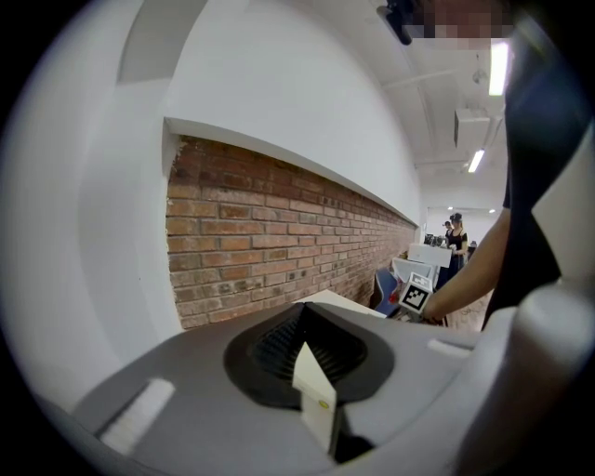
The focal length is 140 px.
Prompt: What is the direct line distance between the surface at (419, 236) and the surface at (214, 271), in metres?
Response: ~5.035 metres

Prompt: For the surface at (200, 262) and the surface at (419, 236), which is farther from the camera?
Response: The surface at (419, 236)

Prompt: Report the depth value at the surface at (371, 198). Report lengths in metres.
Response: ~1.066 metres

